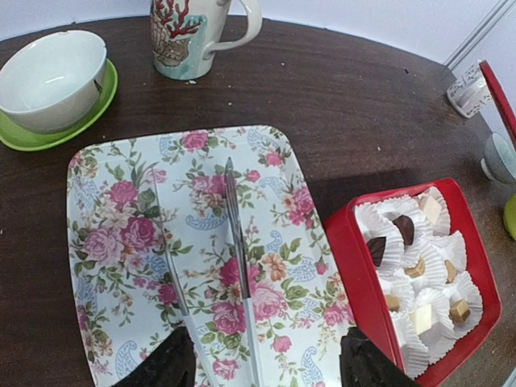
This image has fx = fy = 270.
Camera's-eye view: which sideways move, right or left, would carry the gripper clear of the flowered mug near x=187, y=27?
right

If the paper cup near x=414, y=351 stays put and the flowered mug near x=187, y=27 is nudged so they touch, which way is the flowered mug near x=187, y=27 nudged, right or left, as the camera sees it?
right

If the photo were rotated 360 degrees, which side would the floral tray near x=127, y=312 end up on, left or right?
left

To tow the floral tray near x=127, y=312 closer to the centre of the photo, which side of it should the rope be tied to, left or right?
right

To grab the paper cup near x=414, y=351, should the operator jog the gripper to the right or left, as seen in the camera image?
right

